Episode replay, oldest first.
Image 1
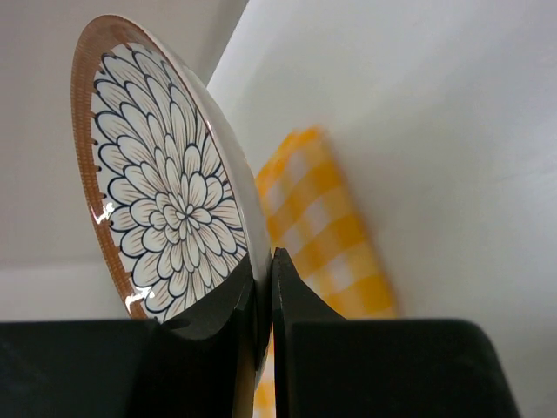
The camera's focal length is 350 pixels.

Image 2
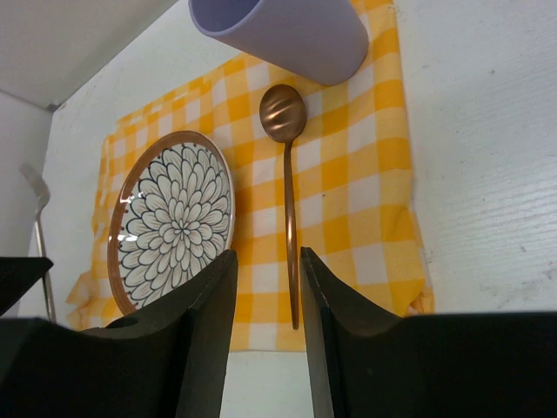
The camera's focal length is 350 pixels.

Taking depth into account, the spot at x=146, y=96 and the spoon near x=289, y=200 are 343 mm apart.
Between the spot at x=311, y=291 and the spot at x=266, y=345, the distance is 209 mm.
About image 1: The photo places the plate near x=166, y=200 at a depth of 226 mm.
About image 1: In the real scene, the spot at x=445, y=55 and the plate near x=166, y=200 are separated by 206 mm, point to point.
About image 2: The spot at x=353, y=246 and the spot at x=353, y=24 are 167 mm apart.
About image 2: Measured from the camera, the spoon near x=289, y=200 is 295 mm away.
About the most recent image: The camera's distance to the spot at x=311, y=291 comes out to 96 mm.
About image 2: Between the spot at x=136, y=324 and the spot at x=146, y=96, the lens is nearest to the spot at x=136, y=324.
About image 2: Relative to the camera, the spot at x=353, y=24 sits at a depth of 258 mm.
